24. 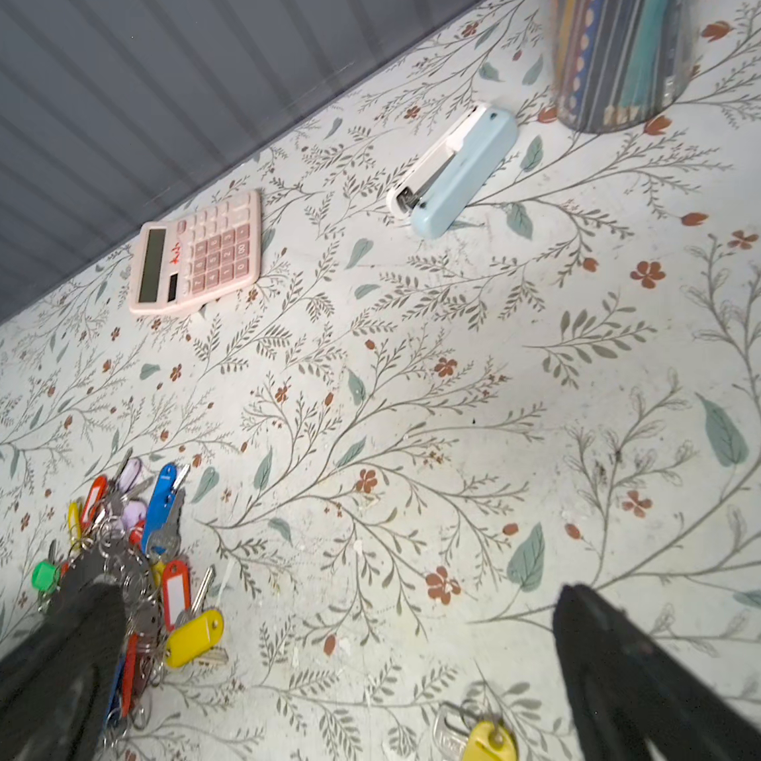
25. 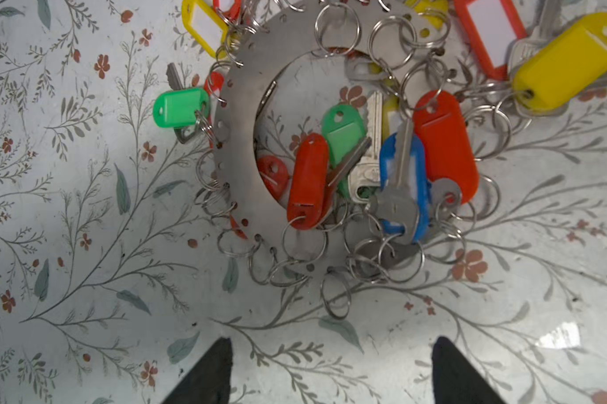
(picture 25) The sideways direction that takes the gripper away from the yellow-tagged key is left.
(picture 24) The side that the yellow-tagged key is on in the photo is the left.
